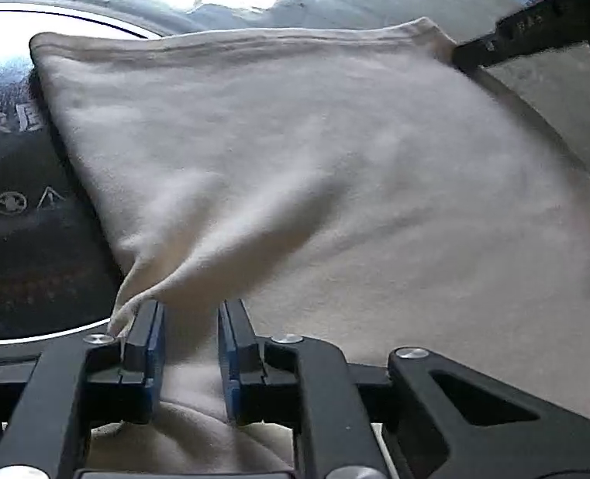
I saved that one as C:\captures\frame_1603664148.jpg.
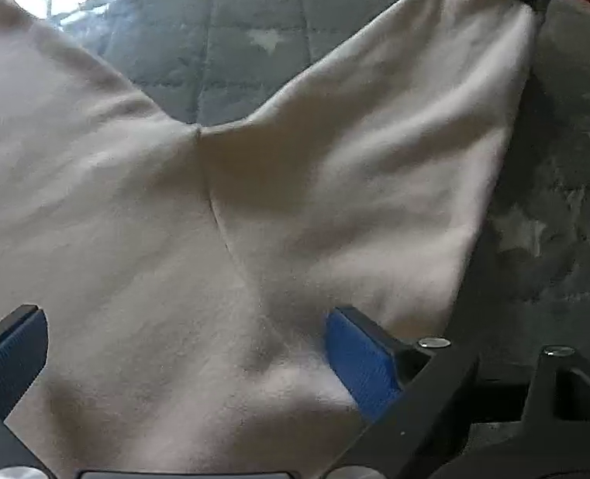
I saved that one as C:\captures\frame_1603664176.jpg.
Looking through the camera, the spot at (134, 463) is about 139 millimetres away.
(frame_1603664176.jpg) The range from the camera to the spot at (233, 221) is 191 millimetres.
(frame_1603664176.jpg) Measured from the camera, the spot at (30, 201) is 197 millimetres away.
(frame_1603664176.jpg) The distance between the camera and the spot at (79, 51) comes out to 259 millimetres.
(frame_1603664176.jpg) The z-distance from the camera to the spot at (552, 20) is 323 millimetres.
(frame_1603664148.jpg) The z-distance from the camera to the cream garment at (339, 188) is 236 millimetres.
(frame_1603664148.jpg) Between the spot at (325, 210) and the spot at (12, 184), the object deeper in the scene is the spot at (325, 210).
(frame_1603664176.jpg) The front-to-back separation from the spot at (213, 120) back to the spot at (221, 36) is 46 millimetres.
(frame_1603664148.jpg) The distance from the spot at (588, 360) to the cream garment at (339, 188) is 127 millimetres.
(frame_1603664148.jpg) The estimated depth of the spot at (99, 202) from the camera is 194 millimetres.
